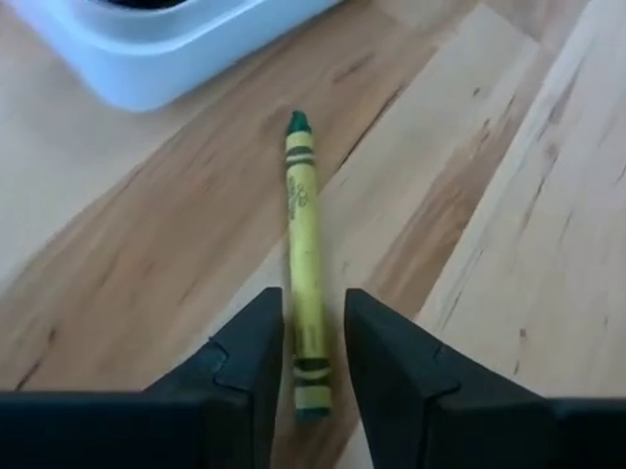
Query: Is the point at (172, 159) more distant from the camera than 5.5 cm? Answer yes or no.
Result: Yes.
Query: the depth at the yellow-green crayon seen at (304, 246)? Roughly is fine.
Result: It's roughly 11 cm from the lens.
Query: Is the point at (0, 150) or is the point at (429, 384) the farther one from the camera?
Result: The point at (0, 150) sits farther back.
Query: How much farther from the camera is the point at (90, 64) than the point at (258, 336)? Roughly is fine.
Result: That's about 3 cm.
